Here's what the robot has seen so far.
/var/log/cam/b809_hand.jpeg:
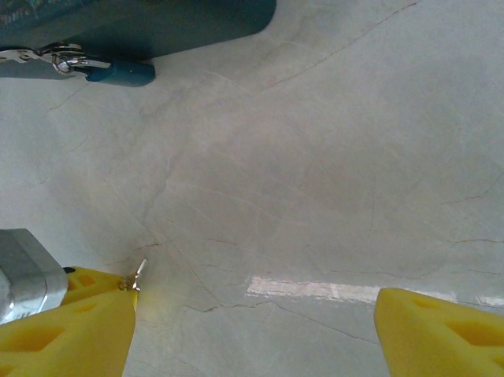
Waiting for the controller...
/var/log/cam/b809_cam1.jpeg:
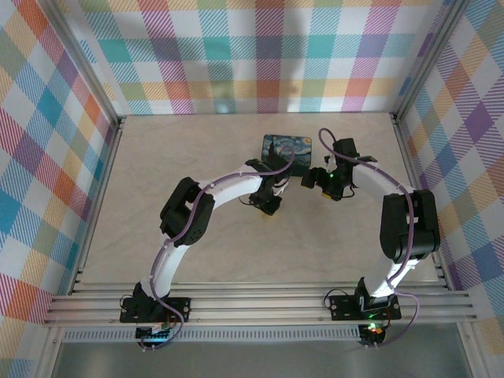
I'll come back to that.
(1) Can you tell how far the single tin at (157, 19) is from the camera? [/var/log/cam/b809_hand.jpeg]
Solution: about 10.0 cm
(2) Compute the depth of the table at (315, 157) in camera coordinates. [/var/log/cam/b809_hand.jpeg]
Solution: about 13.6 cm
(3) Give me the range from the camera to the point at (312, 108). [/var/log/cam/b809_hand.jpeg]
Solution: about 13.1 cm
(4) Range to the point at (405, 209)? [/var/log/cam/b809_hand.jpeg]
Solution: about 12.3 cm
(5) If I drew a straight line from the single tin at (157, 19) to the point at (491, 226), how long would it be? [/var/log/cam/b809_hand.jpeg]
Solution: about 13.6 cm
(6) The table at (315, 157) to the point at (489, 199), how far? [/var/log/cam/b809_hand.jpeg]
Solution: about 6.5 cm
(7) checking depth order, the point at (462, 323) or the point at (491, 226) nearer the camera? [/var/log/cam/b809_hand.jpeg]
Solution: the point at (462, 323)
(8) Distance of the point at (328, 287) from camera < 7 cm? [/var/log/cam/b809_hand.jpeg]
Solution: no
